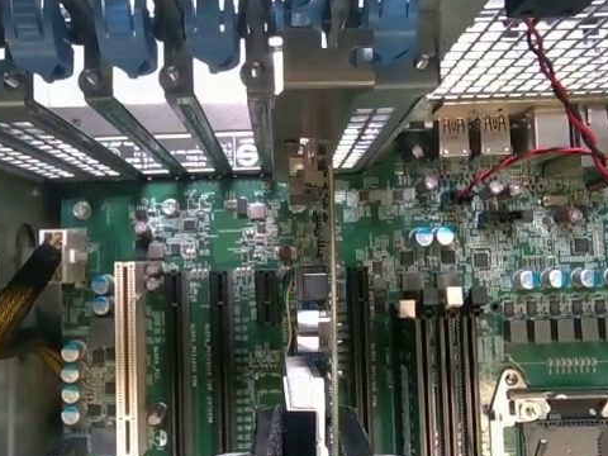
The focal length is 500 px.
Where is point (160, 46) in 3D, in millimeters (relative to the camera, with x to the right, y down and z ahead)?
(-35, -44, 119)

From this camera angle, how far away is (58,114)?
0.134 m

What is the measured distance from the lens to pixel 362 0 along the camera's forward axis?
11.4 cm

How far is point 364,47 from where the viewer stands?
0.114 metres

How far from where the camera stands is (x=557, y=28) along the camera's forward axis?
0.143m

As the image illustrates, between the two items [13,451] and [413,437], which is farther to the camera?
[413,437]

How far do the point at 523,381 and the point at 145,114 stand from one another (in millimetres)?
197

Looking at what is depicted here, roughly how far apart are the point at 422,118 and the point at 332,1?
10.2 cm

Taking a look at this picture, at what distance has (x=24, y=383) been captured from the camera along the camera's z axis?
0.658 feet

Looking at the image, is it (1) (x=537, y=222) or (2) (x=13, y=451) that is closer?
(2) (x=13, y=451)

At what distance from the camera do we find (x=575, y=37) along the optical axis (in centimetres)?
14.9

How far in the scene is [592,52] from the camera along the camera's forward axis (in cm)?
16.1

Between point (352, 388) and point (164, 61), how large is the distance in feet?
0.533

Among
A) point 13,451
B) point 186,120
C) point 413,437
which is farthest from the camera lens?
point 413,437

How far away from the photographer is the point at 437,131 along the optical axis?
22.2 centimetres

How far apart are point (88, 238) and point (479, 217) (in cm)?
18.1

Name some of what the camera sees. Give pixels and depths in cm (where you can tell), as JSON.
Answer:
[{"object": "green motherboard", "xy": [242, 351], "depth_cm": 22.5}, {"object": "gpu", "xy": [313, 307]}]

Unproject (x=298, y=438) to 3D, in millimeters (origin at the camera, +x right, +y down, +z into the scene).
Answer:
(-2, 54, 126)
